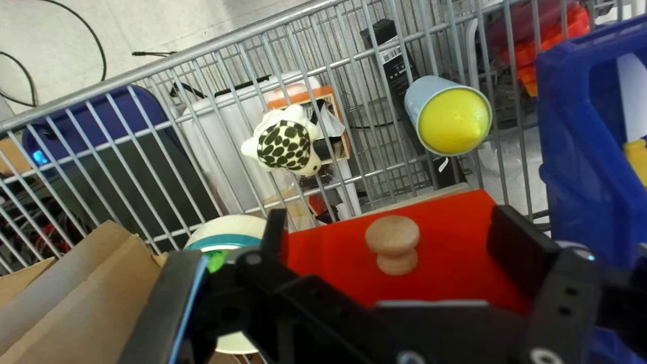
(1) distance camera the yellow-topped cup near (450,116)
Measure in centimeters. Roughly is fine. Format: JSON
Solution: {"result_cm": 24}
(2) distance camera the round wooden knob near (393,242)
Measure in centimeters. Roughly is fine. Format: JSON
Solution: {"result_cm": 16}
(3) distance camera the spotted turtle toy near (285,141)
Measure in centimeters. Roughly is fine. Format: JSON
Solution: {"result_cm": 29}
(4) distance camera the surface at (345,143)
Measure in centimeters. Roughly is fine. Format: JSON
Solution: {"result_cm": 70}
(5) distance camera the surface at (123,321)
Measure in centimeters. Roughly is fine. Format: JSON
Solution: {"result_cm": 33}
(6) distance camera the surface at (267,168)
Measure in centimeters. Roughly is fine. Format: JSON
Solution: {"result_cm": 31}
